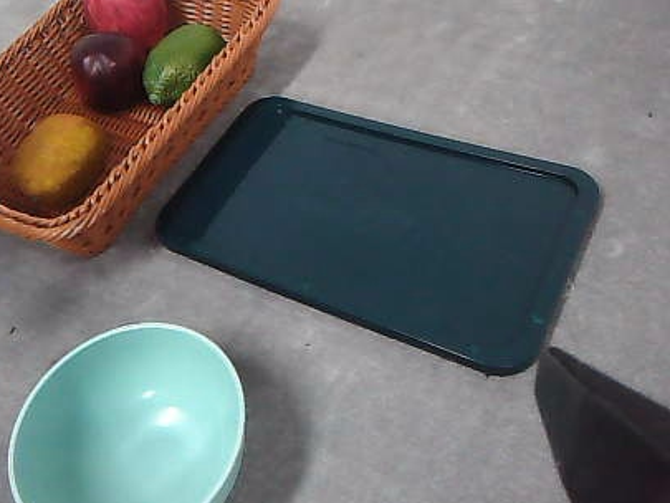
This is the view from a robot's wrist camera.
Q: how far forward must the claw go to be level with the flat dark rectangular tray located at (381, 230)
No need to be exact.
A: Something like 34 centimeters.
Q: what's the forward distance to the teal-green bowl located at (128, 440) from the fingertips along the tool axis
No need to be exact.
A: Something like 23 centimeters.
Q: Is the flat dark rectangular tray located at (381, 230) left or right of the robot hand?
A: I'd say right.
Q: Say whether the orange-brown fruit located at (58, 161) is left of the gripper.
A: yep
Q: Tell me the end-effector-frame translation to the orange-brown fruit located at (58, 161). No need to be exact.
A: The hand-frame displacement from the fingertips to the orange-brown fruit located at (58, 161) is 14 centimeters to the left, 9 centimeters down and 39 centimeters forward.
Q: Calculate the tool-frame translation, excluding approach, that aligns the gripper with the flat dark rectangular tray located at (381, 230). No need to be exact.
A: Go 8 centimeters to the right and 13 centimeters down.
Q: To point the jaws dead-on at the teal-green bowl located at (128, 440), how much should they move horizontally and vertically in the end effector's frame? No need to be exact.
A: The sideways and vertical offset from the gripper's axis to the teal-green bowl located at (128, 440) is 7 centimeters to the left and 21 centimeters down.
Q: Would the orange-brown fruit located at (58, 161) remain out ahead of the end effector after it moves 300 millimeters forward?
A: yep
